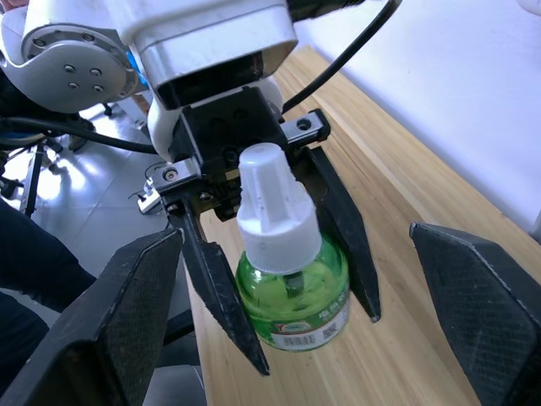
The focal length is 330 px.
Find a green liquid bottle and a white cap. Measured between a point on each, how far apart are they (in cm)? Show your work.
Green liquid bottle: pixel (292, 270), depth ~ 10.8 cm
White cap: pixel (276, 220), depth ~ 9.9 cm
Offset across the image ~ 1.8 cm
Depth offset = 10.8 - 9.9 = 0.9 cm
Distance = sqrt(offset across the image**2 + depth offset**2) = sqrt(1.8**2 + 0.9**2) = 2.0 cm
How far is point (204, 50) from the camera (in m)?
0.083
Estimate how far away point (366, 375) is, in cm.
24.4
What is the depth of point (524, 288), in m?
0.063
